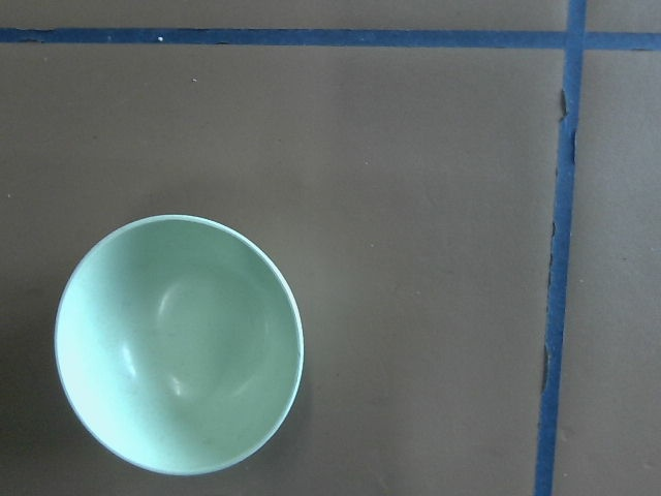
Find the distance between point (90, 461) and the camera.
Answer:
316 millimetres
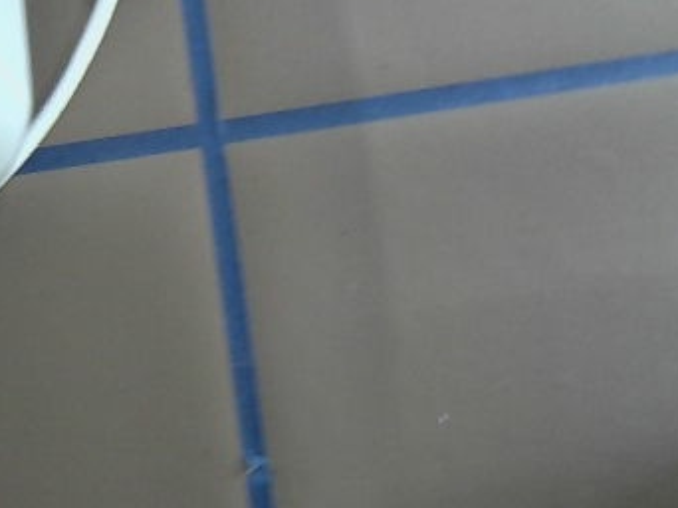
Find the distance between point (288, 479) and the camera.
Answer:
361 millimetres
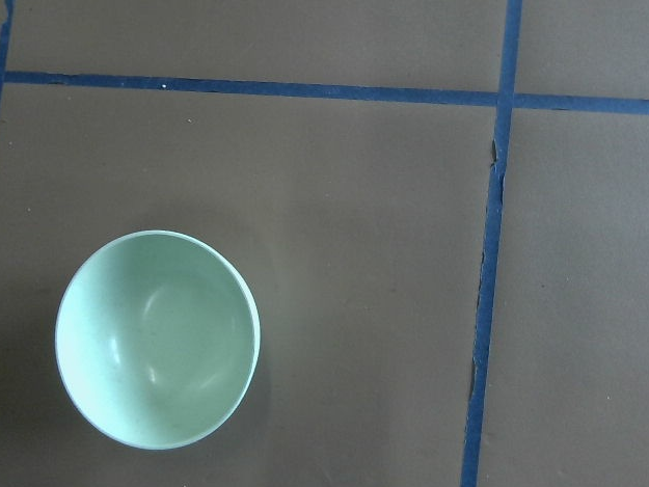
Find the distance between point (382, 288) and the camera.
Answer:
335 millimetres
